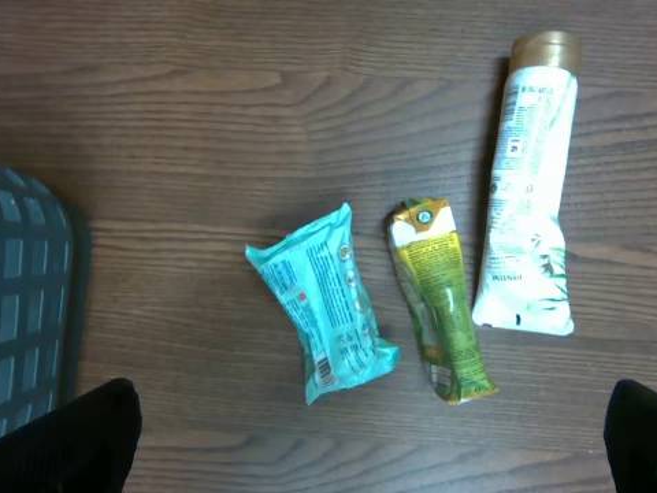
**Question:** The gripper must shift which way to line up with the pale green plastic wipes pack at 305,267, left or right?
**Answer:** left

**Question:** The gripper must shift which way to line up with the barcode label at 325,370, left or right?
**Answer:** left

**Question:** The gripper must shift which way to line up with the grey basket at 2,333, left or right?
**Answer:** left

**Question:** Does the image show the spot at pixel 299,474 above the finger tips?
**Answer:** no

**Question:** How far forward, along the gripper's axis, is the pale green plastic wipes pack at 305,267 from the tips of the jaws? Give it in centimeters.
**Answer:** about 21 cm

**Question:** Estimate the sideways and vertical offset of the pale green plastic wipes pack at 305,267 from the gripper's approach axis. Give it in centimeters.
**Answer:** left by 4 cm, down by 8 cm

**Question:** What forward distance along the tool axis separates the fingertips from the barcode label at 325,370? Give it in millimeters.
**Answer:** about 177 mm

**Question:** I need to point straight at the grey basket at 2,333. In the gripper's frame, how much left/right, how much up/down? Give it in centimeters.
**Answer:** left by 20 cm, down by 8 cm

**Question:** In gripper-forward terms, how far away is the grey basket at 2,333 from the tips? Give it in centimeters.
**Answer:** about 13 cm

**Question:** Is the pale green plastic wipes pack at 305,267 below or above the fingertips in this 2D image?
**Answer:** above

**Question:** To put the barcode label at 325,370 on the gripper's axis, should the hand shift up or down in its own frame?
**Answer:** down

